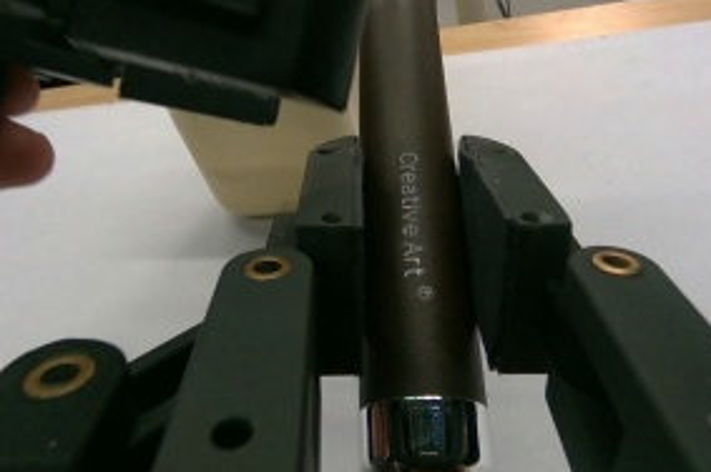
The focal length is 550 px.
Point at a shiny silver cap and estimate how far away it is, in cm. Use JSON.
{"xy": [425, 450], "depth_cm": 6.9}
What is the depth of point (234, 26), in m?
0.073
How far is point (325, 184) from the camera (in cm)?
8.2
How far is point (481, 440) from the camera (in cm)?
7.3
